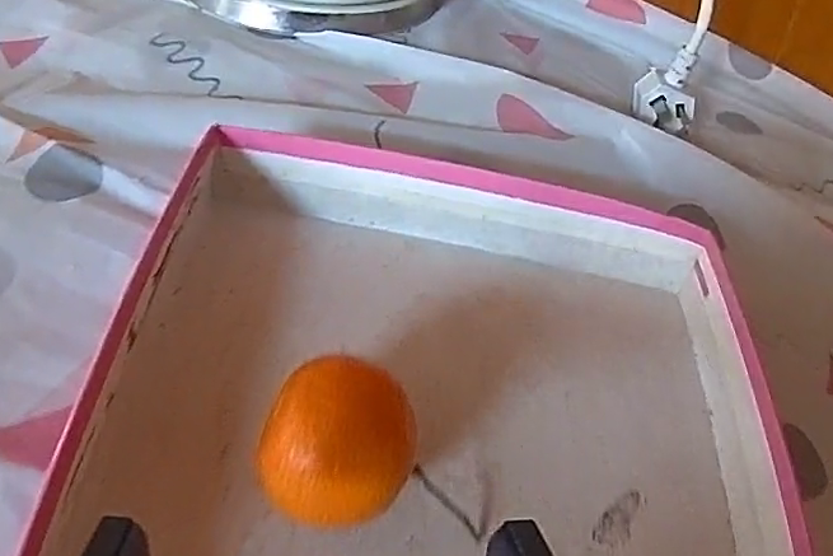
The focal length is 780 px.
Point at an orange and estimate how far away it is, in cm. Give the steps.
Location: (337, 443)
Edge pixels: (337, 354), (337, 529)
Size in pixels = 529 - 354 = 175 px
Actual size: about 4.0 cm
Depth = focal length * actual size / size in pixels = 780 * 4.0 / 175 = 17.8 cm
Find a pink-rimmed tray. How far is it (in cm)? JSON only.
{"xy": [758, 416], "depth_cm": 20.7}
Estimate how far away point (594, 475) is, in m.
0.216
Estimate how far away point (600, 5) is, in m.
0.427
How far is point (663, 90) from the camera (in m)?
0.357
